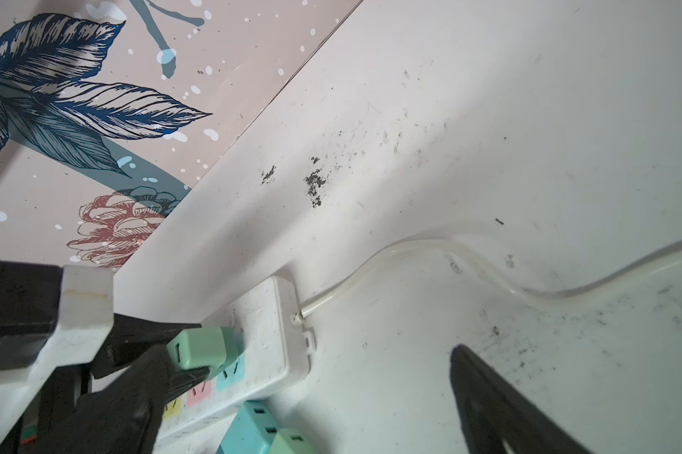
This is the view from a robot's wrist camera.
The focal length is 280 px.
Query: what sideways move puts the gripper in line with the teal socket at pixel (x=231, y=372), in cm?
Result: 6.3 left
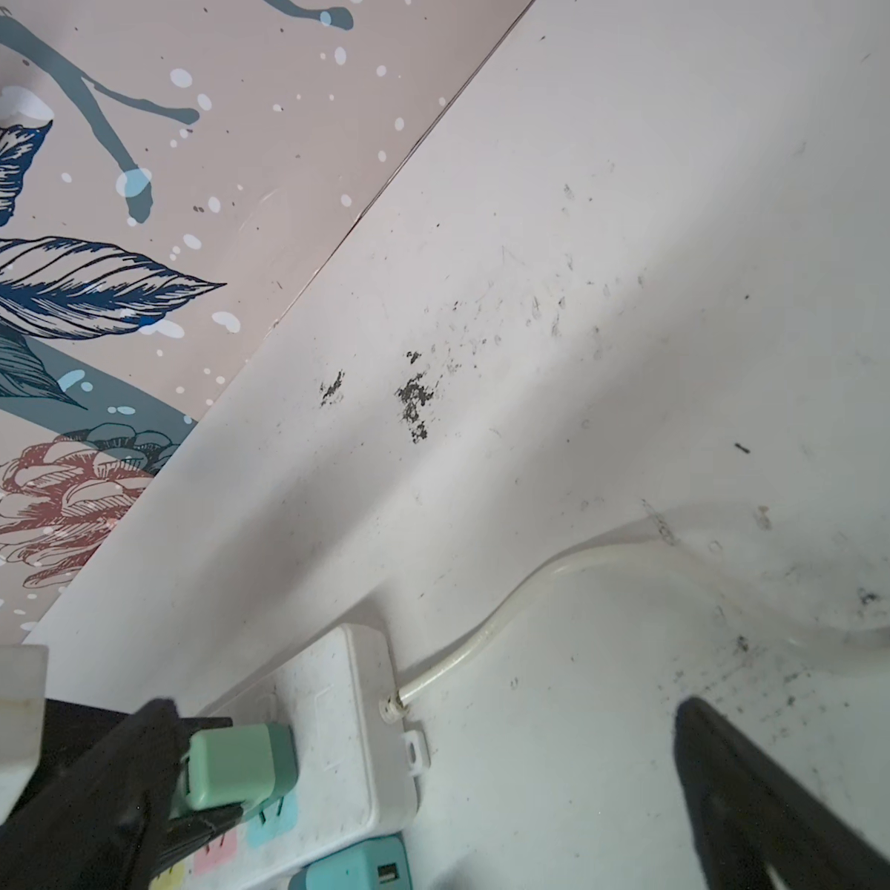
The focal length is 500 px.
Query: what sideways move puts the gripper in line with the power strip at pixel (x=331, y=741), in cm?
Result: 3.9 left
